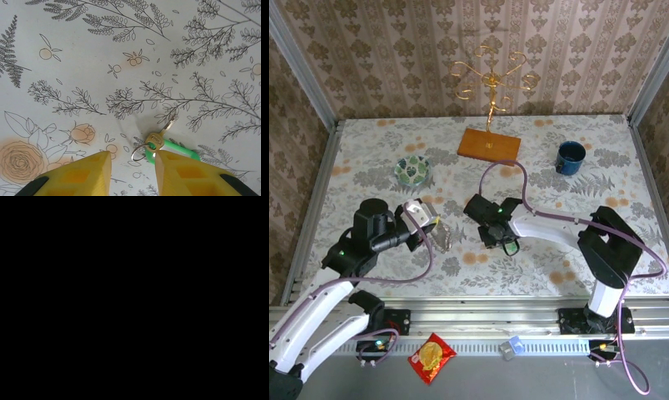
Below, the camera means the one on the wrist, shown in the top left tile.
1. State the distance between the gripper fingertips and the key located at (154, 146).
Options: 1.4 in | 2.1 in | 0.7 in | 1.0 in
1.4 in
